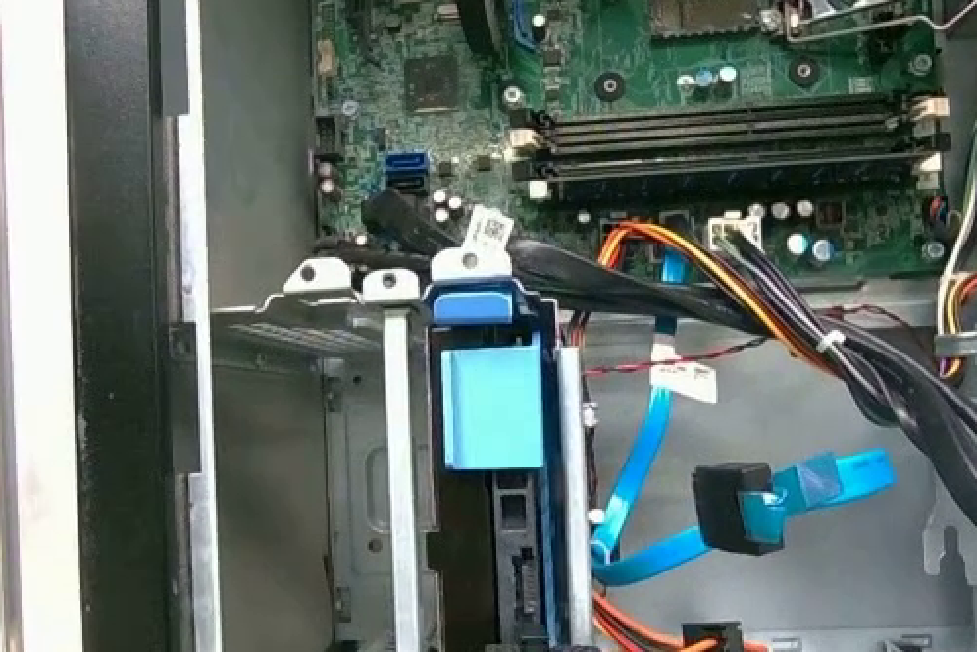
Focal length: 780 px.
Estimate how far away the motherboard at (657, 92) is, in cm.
30.1
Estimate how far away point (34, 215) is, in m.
0.350
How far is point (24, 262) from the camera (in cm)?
34.9
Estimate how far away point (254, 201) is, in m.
0.252
